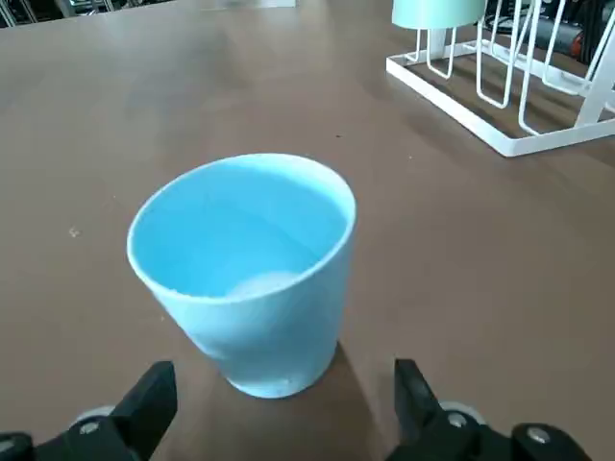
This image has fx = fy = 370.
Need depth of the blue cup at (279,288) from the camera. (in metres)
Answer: 0.103
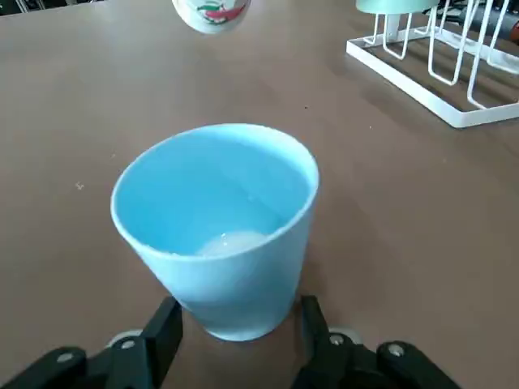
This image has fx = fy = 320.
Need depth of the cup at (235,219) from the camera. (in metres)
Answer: 0.168
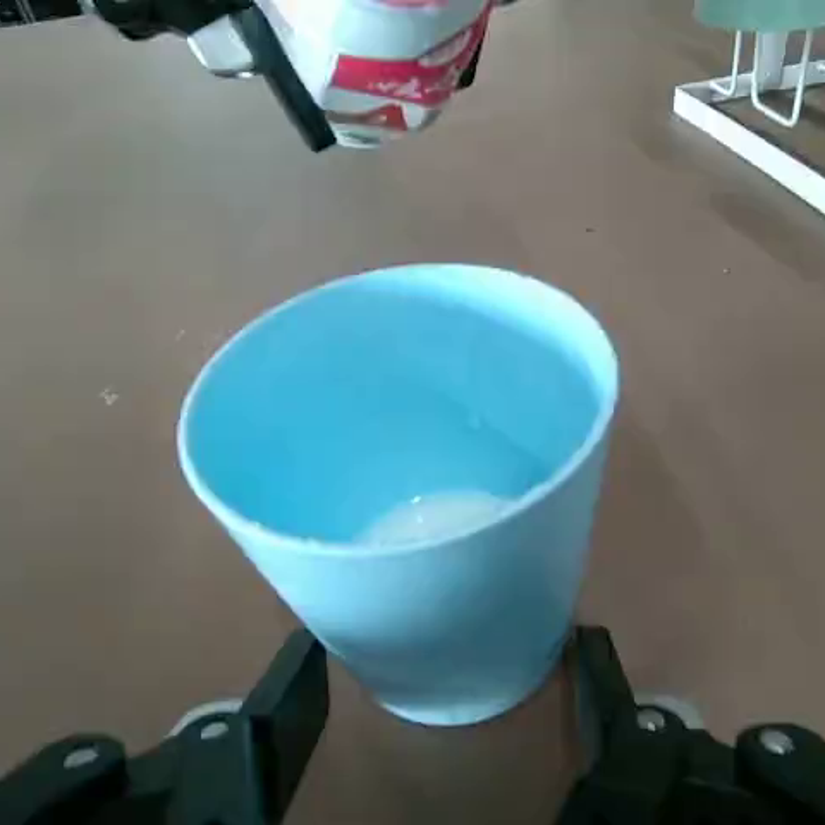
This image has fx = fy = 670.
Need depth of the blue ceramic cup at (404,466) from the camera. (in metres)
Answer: 0.166
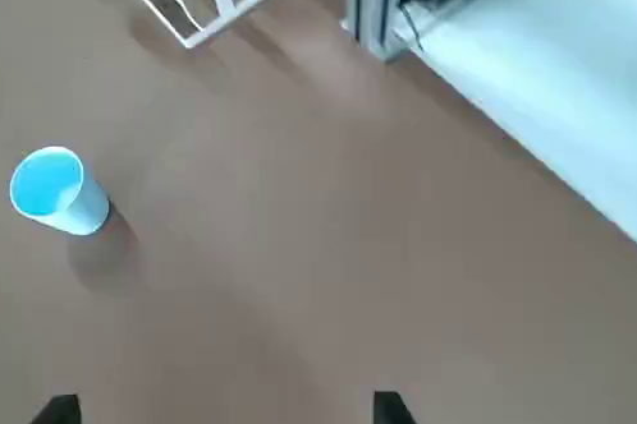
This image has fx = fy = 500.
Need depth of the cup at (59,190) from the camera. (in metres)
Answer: 0.532
